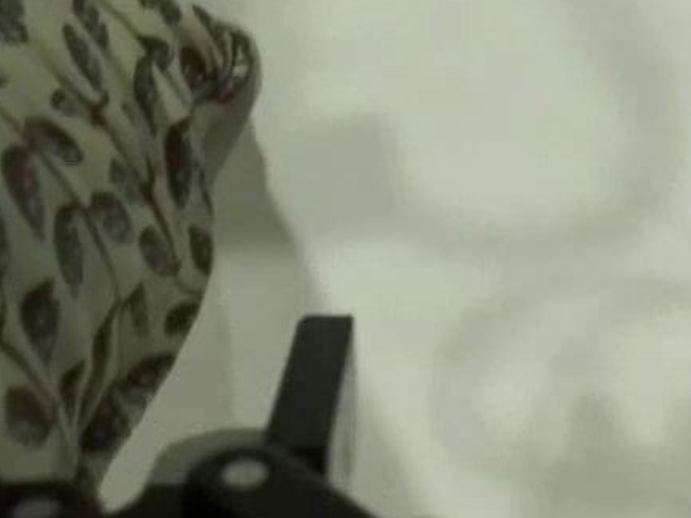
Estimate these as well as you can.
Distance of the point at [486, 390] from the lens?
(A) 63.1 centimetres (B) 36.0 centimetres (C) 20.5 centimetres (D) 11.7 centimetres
B

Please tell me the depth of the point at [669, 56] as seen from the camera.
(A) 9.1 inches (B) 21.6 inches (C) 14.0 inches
C

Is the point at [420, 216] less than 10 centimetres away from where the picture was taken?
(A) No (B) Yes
A

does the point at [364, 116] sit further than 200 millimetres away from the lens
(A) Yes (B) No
A

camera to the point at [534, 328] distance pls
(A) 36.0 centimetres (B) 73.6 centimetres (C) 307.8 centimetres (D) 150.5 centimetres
A

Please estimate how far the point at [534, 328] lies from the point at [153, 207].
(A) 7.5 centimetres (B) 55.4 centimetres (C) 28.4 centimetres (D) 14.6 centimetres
D

